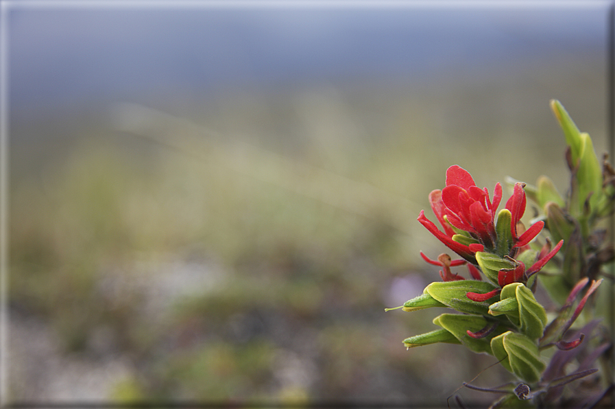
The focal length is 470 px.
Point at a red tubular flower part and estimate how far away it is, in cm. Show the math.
Position in the image: (446, 239)
Edges: (418, 216), (475, 261)
Apparent size = √((475 - 418)² + (261 - 216)²) = 73 px
Real size ≈ 1.8 cm
Distance from the camera = focal length · real size / apparent size = 470 · 1.8 / 73 = 11.6 cm
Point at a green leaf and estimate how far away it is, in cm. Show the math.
Position in the image: (589, 174)
Edges: (586, 133), (592, 211)
Apparent size = √((592 - 586)² + (211 - 133)²) = 78 px
Real size ≈ 2.5 cm
Distance from the camera = focal length · real size / apparent size = 470 · 2.5 / 78 = 15.1 cm
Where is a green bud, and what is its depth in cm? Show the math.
Position in the image: (583, 162)
Edges: (557, 101), (593, 211)
Apparent size = √((593 - 557)² + (211 - 101)²) = 116 px
Real size ≈ 3.6 cm
Distance from the camera = focal length · real size / apparent size = 470 · 3.6 / 116 = 14.6 cm
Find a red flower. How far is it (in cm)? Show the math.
Position in the image: (480, 226)
Edges: (432, 191), (539, 269)
Apparent size = √((539 - 432)² + (269 - 191)²) = 132 px
Real size ≈ 3.2 cm
Distance from the camera = focal length · real size / apparent size = 470 · 3.2 / 132 = 11.4 cm
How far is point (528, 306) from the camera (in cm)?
11.2
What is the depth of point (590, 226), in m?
0.15
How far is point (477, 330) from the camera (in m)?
0.12
